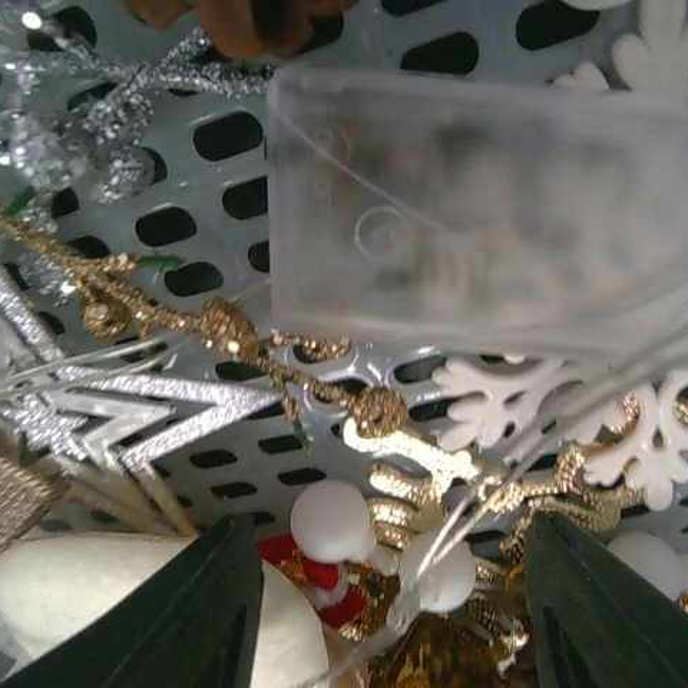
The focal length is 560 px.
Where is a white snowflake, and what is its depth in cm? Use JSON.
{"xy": [657, 63], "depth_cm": 7.1}
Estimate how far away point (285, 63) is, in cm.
7.3
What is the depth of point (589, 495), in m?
0.113
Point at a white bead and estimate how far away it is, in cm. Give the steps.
Pixel: (331, 522)
Opposite edges: (319, 482), (339, 560)
Size in pixels = sqrt((339 - 319)^2 + (560 - 482)^2) = 81 px
True size: about 1.5 cm
Distance from the camera = focal length * true size / size in pixels = 560 * 1.5 / 81 = 10.4 cm
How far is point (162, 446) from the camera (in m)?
0.101
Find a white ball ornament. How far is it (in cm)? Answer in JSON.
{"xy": [644, 552], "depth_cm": 11.4}
